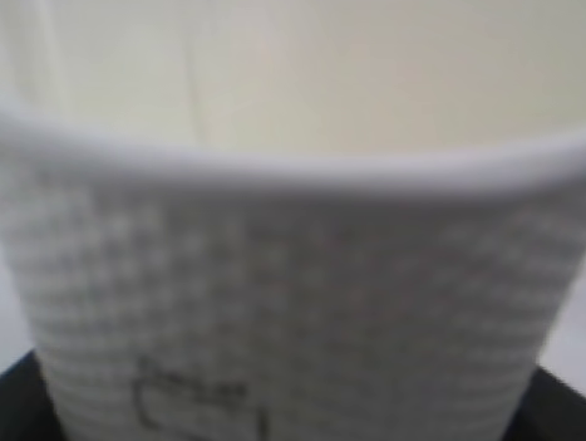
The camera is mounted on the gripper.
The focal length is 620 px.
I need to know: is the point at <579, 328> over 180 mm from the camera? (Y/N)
Y.

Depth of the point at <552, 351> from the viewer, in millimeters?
366 mm.

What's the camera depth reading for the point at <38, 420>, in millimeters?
70 mm.

